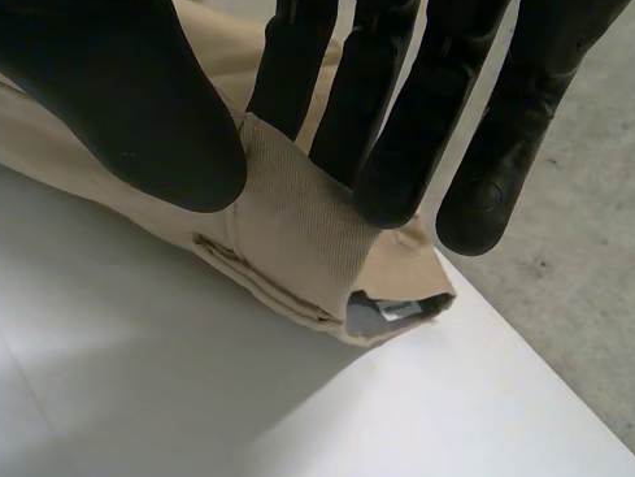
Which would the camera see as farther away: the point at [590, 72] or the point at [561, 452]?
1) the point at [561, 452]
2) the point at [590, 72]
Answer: 2) the point at [590, 72]
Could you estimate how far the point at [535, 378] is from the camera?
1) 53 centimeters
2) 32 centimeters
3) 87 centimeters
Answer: 1) 53 centimeters
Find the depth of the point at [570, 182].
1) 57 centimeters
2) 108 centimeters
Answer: 1) 57 centimeters
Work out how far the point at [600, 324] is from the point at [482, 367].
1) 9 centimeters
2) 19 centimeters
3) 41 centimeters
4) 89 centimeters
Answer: 2) 19 centimeters
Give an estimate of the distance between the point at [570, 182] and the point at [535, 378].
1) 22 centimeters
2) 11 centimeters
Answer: 1) 22 centimeters
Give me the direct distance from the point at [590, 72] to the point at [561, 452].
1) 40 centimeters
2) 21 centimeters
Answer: 1) 40 centimeters
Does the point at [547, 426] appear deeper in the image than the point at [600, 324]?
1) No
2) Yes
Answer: 1) No
